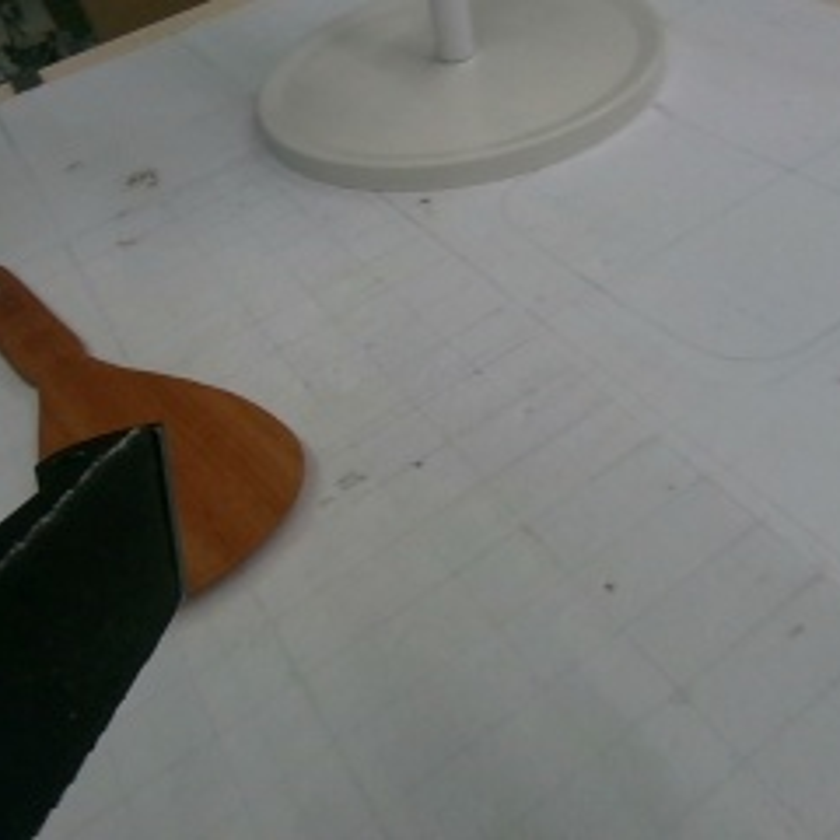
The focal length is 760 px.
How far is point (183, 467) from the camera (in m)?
0.236
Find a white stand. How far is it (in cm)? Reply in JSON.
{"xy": [446, 96], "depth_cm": 36.1}
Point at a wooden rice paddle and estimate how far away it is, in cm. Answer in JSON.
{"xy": [232, 449], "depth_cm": 23.7}
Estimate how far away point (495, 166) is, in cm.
32.2
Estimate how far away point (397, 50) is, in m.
0.404
